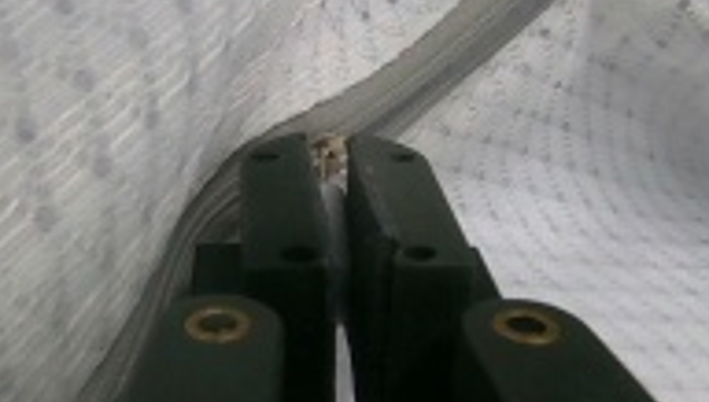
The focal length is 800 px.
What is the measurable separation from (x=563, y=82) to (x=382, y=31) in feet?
0.113

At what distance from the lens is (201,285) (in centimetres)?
8.9

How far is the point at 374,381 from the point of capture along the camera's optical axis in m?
0.086

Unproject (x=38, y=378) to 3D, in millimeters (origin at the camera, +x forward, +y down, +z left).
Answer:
(90, 21, 37)

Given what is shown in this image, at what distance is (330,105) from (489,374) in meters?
0.060

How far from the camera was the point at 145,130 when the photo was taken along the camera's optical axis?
111 millimetres

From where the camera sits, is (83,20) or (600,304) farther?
(600,304)

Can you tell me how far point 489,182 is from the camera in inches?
5.57

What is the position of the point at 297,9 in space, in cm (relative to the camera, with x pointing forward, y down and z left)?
(13.0, -3.1, 1.0)

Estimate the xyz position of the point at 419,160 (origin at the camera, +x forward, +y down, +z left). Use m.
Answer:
(0.104, -0.005, -0.008)

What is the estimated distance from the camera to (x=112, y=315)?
0.307 feet

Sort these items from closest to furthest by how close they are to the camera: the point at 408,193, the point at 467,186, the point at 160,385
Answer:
the point at 160,385 < the point at 408,193 < the point at 467,186

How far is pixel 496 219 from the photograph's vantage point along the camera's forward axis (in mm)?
140

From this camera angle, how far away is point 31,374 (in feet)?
0.292

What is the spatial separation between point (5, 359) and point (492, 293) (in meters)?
0.056

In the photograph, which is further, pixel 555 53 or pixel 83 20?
pixel 555 53

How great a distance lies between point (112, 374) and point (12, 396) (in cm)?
1.2

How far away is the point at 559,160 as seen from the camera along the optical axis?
0.150 meters

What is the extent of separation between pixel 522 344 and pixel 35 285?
5.9 cm

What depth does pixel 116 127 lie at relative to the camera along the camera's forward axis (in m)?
0.108

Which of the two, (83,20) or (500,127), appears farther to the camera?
(500,127)

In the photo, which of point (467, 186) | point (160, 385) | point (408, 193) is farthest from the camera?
point (467, 186)
